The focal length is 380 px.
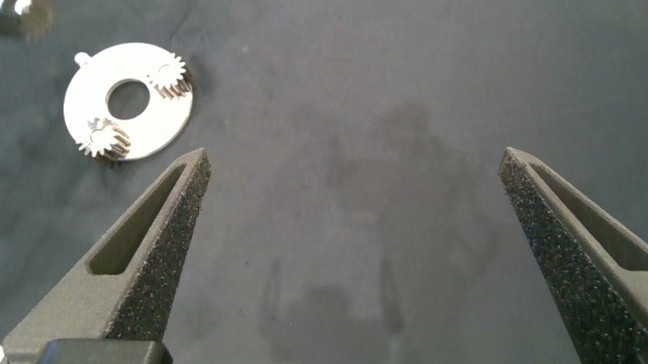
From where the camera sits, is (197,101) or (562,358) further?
(197,101)

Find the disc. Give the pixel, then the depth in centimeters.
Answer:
(164, 125), 40.3 centimeters

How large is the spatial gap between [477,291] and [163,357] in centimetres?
35.6

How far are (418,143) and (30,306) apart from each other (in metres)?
0.419

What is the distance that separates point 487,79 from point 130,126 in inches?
15.70

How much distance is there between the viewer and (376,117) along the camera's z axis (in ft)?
1.346

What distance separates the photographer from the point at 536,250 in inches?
4.14

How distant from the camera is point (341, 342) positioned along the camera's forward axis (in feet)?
1.156

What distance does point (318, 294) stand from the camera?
1.193ft

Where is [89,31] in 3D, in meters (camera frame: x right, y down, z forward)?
(-0.279, -0.179, 0.438)

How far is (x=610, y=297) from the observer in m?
0.075

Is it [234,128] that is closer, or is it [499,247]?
[499,247]

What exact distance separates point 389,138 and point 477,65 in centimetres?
13.8

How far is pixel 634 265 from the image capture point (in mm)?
81

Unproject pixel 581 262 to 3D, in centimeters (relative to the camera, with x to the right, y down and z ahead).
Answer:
(5.7, 1.8, 8.3)

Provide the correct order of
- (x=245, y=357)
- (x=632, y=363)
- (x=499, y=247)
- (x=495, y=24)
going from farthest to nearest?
(x=495, y=24) > (x=499, y=247) > (x=245, y=357) > (x=632, y=363)

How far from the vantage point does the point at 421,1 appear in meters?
0.449

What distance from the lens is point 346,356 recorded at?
35.0 cm
